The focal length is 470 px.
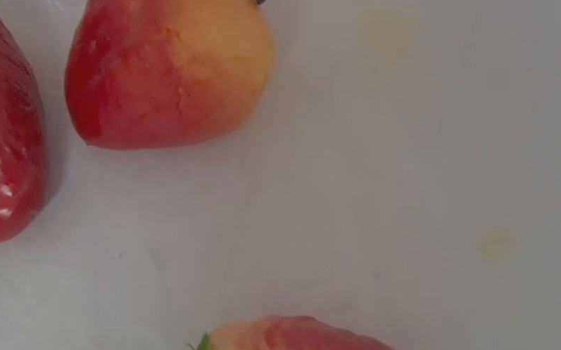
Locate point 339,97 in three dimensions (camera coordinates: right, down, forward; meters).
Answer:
(0.020, -0.024, 0.179)

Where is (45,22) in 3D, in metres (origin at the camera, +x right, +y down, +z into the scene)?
(-0.090, -0.054, 0.182)

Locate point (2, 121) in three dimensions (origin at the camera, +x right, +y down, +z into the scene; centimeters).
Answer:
(-8.4, -1.5, 13.8)

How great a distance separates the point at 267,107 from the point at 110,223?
0.224 feet

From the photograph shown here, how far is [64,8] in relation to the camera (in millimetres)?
184

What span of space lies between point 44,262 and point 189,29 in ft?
0.293

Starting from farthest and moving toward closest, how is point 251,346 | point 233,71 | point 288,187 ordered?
point 288,187 → point 233,71 → point 251,346

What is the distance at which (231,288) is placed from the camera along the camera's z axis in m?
0.156

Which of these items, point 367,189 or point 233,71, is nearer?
point 233,71

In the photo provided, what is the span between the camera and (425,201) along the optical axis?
0.554 ft

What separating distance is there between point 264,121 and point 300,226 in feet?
0.125

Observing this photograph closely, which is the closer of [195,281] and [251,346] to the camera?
[251,346]

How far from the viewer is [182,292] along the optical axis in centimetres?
15.5

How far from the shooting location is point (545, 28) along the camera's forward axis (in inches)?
7.47

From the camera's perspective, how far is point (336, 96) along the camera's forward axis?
7.03 inches

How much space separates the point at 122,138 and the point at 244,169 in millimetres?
44

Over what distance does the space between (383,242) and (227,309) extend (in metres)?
0.057

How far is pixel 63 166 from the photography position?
0.544 feet

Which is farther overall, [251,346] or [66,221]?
[66,221]

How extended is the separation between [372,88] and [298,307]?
7.8 centimetres

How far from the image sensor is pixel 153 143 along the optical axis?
15.4cm

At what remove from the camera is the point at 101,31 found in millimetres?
143

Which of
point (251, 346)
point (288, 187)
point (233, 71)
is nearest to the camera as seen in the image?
point (251, 346)
